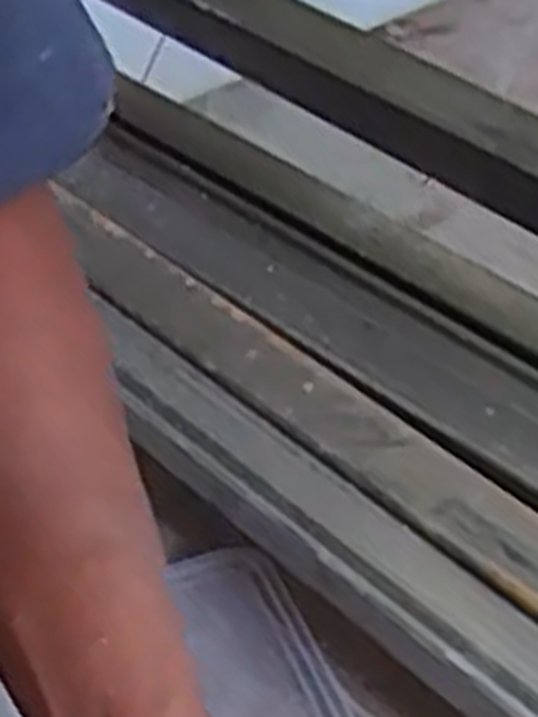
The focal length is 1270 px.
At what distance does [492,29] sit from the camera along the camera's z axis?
99.6 centimetres

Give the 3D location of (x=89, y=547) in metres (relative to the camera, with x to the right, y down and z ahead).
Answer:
(-0.054, 0.057, 0.386)

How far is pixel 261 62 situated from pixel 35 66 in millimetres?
263

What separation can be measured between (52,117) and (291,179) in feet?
1.203

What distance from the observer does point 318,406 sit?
21.08 inches

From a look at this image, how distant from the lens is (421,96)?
56.4 centimetres

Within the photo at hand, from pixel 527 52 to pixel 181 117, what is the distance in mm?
298

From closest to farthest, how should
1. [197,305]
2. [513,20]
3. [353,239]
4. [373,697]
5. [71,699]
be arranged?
[71,699] → [373,697] → [197,305] → [353,239] → [513,20]

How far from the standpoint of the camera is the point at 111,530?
0.390 metres

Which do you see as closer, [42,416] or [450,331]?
[42,416]

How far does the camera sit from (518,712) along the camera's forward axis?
16.65 inches

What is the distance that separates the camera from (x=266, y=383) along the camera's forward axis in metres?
0.549

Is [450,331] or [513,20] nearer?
[450,331]

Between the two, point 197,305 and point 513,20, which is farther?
point 513,20

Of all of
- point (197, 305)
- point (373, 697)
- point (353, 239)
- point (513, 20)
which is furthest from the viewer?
point (513, 20)

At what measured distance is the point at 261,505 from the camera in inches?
20.15

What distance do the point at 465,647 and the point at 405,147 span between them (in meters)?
0.238

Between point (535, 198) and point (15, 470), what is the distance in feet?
0.811

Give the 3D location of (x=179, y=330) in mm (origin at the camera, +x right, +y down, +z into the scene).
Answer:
(-40, -12, 582)

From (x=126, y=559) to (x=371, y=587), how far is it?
0.396 ft

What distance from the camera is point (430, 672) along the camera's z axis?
1.503 feet

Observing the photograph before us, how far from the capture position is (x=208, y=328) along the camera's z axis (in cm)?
58.0

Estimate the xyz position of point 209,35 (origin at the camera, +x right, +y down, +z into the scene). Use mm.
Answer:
(-28, -159, 644)
